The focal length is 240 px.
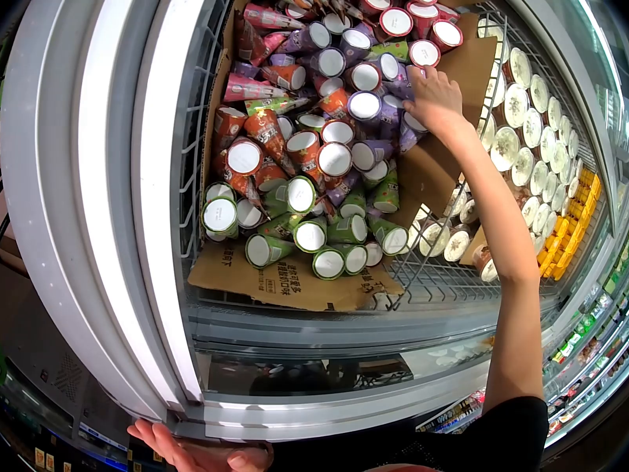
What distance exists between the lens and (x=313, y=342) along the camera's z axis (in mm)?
379

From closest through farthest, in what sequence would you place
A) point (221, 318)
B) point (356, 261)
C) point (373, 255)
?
point (221, 318)
point (356, 261)
point (373, 255)

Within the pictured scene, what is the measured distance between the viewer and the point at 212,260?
15.65 inches

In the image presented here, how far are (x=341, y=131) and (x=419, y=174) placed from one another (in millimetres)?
168

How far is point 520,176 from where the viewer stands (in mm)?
416

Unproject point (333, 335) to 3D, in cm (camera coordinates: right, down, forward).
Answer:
(3.2, 17.1, 39.1)

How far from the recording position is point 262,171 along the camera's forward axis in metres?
0.399

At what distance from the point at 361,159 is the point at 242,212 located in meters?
0.240

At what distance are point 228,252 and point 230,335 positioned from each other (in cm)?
16.5

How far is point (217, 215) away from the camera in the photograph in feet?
1.150

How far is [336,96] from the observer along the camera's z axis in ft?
1.223

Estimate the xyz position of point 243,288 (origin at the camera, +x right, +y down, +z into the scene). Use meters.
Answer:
(-0.110, 0.080, 0.354)

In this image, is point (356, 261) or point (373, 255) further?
point (373, 255)

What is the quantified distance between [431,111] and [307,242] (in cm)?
30.0

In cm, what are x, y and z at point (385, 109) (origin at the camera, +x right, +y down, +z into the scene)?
(13.4, -23.9, 39.7)

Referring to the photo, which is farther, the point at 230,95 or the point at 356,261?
the point at 356,261

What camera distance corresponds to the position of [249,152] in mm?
356

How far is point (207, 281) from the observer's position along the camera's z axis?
0.338 metres

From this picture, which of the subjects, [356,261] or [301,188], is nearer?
[301,188]

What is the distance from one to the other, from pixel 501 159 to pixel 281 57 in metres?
0.518

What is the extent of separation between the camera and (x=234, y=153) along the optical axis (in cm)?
35.1

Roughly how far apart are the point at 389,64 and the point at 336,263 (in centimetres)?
40.1

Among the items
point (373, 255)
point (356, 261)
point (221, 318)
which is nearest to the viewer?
point (221, 318)
